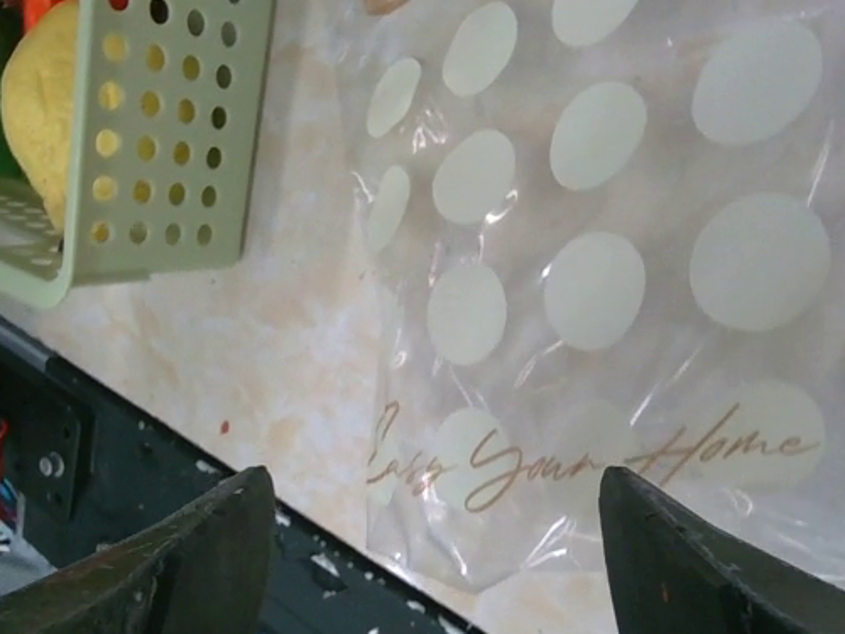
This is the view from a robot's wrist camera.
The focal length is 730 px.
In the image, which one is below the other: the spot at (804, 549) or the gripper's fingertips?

The spot at (804, 549).

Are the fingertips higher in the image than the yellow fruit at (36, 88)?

No.

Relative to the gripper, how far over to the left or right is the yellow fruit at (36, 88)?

Left by 13.9 cm.

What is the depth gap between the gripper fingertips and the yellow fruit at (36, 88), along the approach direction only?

About 15.6 cm.

